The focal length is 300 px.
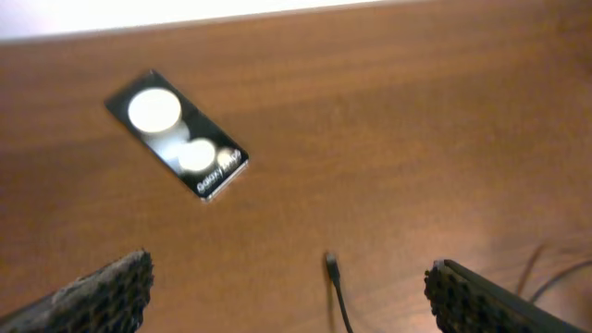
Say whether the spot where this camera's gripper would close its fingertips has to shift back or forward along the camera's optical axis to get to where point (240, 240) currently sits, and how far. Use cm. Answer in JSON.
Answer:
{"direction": "forward", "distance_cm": 21.1}

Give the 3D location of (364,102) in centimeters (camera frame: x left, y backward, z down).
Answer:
(-8.7, -38.5, -8.3)

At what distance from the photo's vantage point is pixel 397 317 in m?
0.298

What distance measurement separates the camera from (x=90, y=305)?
0.068 m

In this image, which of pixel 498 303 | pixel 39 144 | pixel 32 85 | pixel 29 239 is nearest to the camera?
pixel 498 303

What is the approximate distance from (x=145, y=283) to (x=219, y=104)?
29.2 cm

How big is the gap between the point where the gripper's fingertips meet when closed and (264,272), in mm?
217

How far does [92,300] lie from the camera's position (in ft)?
0.224

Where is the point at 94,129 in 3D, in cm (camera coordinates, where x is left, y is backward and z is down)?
(22.3, -32.9, -4.2)

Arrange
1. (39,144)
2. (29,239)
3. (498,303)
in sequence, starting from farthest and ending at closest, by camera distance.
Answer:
(39,144), (29,239), (498,303)

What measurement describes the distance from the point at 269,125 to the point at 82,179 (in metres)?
0.206

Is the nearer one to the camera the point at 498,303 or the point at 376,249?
the point at 498,303

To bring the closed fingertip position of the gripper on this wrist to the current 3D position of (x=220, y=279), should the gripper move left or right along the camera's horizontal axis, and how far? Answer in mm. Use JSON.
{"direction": "left", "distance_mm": 73}

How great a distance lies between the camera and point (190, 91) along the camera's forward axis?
0.360 metres

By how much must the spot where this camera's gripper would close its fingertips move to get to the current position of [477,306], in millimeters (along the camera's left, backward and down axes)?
(-47, 19, 2)

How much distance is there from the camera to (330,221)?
32.5 cm

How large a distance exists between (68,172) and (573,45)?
0.722 meters

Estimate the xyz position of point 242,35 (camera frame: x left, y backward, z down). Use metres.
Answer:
(0.072, -0.399, -0.175)

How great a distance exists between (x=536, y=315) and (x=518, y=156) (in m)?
0.402

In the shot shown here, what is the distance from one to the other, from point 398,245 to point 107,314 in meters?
0.298

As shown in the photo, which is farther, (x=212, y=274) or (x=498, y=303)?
(x=212, y=274)

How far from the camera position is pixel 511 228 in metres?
0.346

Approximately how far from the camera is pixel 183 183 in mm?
320

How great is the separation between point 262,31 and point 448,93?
266 mm

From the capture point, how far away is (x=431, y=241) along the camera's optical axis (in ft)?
1.081

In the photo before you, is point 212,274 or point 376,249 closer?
point 212,274

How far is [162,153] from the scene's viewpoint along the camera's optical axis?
0.321 m
